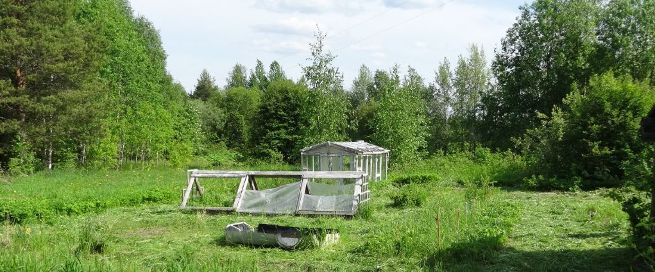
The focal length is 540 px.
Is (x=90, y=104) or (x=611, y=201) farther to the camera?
(x=90, y=104)

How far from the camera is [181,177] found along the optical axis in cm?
2356

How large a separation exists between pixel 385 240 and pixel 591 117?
1325cm

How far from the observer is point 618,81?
19008 millimetres

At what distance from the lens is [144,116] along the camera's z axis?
30.6 meters

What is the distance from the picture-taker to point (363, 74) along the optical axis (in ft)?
207

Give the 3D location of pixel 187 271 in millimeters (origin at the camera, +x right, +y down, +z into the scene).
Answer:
(-1522, 1462, 5844)

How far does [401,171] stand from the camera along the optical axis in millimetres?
28061

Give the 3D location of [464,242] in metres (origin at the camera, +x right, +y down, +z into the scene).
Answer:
(2.13, 1.66, 8.37)

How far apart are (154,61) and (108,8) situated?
10441 millimetres

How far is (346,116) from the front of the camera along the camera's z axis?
93.8 feet

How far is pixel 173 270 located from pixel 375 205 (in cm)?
941

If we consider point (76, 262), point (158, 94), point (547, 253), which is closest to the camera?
point (76, 262)

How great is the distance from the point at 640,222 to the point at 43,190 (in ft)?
51.4

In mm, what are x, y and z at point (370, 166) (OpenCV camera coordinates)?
(1942, 1373, 24191)

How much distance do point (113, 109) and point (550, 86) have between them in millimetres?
27222

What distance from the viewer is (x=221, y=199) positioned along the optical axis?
51.2 feet

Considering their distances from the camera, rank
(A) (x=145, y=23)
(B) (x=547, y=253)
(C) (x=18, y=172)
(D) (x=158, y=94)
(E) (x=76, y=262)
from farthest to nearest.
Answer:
(A) (x=145, y=23) > (D) (x=158, y=94) > (C) (x=18, y=172) > (B) (x=547, y=253) > (E) (x=76, y=262)

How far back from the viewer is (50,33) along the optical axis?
76.2 ft

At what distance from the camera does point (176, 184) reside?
745 inches

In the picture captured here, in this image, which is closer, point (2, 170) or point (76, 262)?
point (76, 262)

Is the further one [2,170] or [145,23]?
[145,23]

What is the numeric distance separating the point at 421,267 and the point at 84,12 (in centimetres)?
3032
